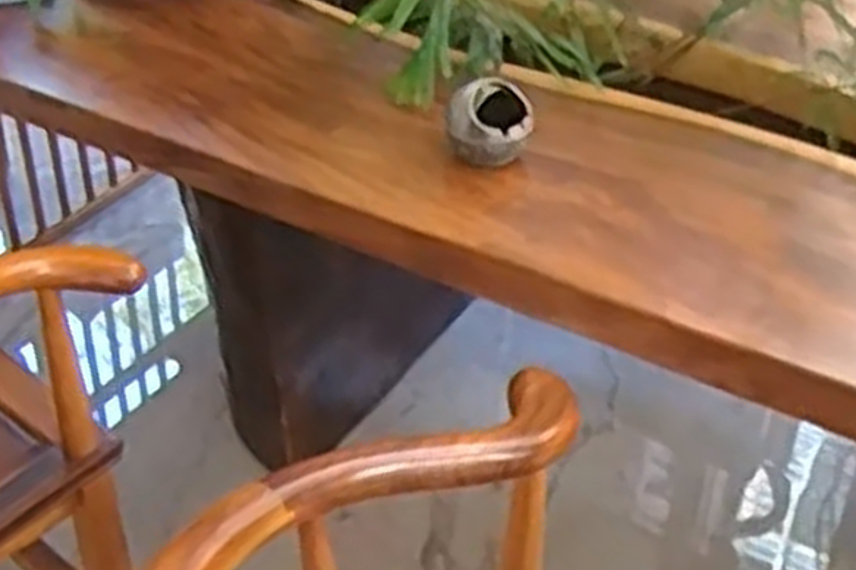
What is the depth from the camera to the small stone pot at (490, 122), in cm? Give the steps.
Opposite edges: (490, 76), (490, 168)
Actual span parallel to the image plane ≈ 9.8 cm
Apparent span = 168 - 76 = 92 px
Focal length ≈ 1150 px
Depth = focal length × actual span / apparent span = 1150 × 9.8 / 92 = 122.5 cm
